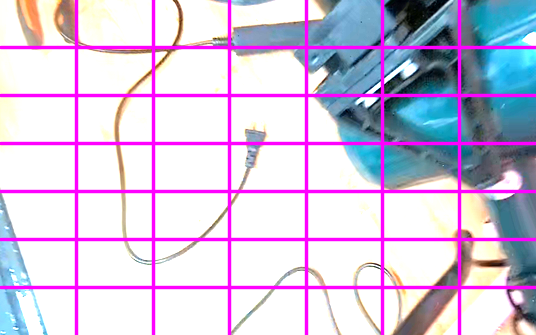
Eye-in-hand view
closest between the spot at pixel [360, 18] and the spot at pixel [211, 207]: spot at pixel [360, 18]
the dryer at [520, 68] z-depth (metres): 0.15
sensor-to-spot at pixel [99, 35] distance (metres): 0.54
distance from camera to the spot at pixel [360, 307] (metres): 0.44
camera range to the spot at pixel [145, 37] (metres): 0.54
